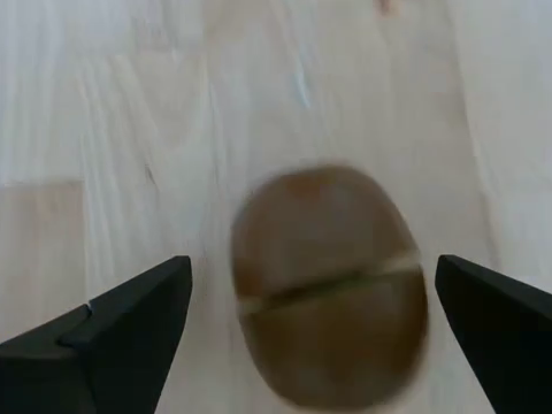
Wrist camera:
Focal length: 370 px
> the point at <6, 173> or the point at <518, 299> nearer to camera
Tell me briefly.
The point at <518, 299> is the nearer one.
> the point at <284, 145> or the point at <460, 300> nearer to camera
Tell me briefly.
The point at <460, 300> is the nearer one.
> Can you estimate how far the point at <460, 300> is from the point at <518, 299>? Tell me briefly.
Looks like 2.0 cm.
> Guess how far the point at <104, 176> is from the lens. Tell me briefly.
About 12.8 cm.
